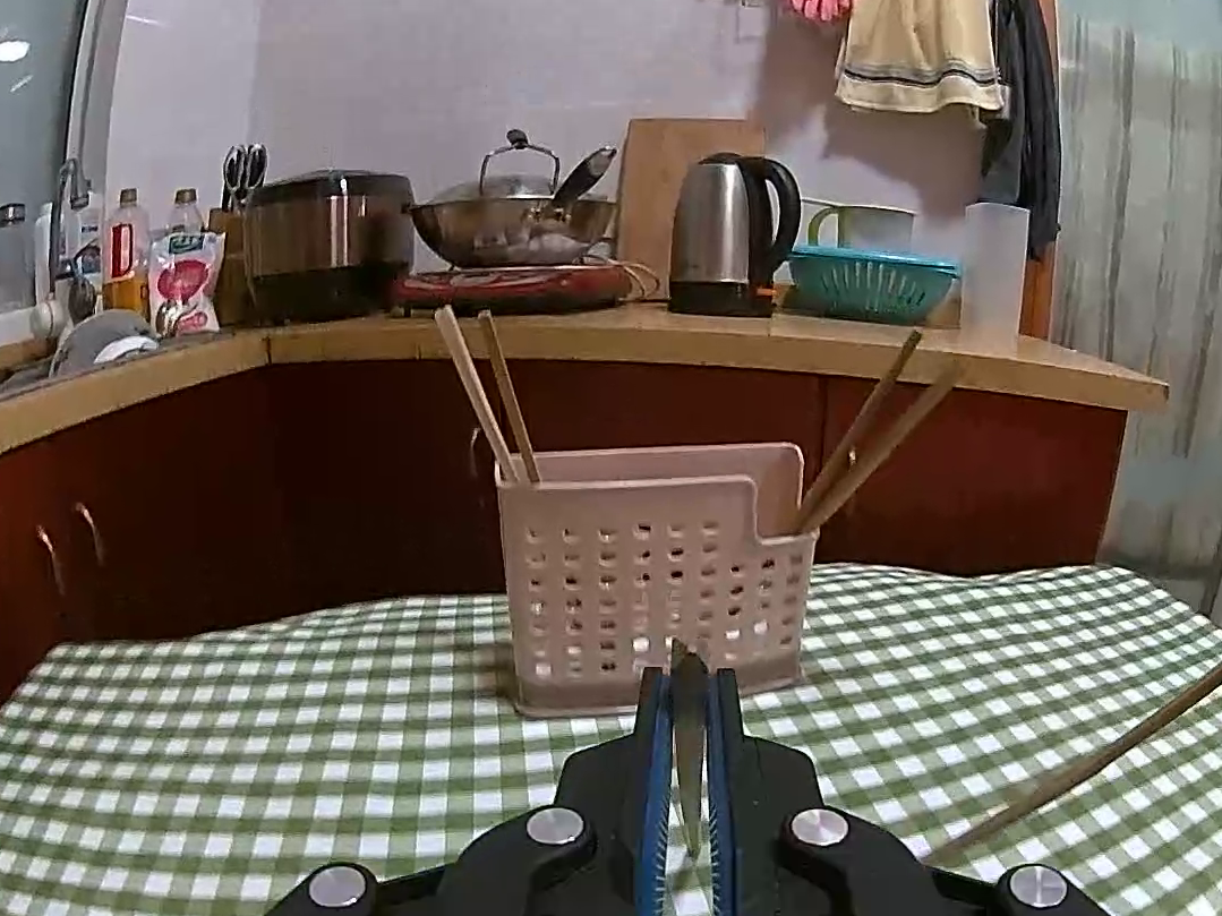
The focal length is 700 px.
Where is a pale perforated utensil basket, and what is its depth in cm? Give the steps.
Position in the image: (630, 551)
Edge pixels: (506, 587), (811, 562)
Size in the image = √((811 − 506)² + (587 − 562)²) = 306 px
True size ≈ 17.8 cm
Depth = focal length × true size / size in the image = 700 × 17.8 / 306 = 40.7 cm
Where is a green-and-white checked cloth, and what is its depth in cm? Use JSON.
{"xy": [145, 797], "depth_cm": 27.8}
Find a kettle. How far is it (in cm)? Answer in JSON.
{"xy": [731, 245], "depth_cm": 88.8}
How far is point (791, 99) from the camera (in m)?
1.114
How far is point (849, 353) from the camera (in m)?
0.707
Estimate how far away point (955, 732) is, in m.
0.395
